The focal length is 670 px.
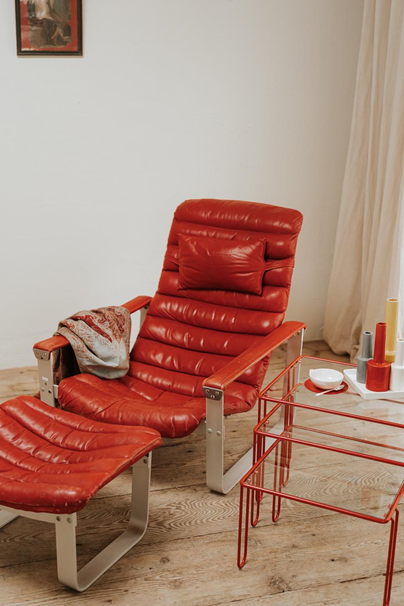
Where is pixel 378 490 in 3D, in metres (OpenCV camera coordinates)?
(0.51, 0.54, 1.94)

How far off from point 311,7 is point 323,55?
0.84 feet

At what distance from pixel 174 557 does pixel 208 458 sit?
375 mm

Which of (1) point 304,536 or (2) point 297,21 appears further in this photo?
(2) point 297,21

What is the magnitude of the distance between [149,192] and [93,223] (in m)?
0.34

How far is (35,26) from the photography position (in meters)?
3.19

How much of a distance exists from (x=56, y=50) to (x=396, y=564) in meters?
2.70

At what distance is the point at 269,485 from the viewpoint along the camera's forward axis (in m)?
2.03

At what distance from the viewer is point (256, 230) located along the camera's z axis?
9.40 ft

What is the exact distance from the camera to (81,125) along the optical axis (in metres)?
3.40

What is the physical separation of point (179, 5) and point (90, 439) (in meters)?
2.30

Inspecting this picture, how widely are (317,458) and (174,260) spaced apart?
1.24 m

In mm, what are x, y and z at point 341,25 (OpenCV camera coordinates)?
(757, -1501, 3583)

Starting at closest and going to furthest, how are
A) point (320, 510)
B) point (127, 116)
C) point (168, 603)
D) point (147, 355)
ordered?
1. point (168, 603)
2. point (320, 510)
3. point (147, 355)
4. point (127, 116)

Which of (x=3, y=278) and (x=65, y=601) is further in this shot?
(x=3, y=278)

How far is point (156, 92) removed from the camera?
345cm

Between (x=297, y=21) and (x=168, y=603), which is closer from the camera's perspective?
(x=168, y=603)

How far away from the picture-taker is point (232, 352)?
278cm

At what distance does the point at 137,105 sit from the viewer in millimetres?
3444

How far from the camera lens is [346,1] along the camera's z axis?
355cm

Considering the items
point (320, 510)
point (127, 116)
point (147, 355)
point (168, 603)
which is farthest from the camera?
point (127, 116)

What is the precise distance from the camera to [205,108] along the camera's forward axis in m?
3.54

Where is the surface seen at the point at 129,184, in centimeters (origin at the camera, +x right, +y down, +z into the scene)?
(-39, -63, 355)
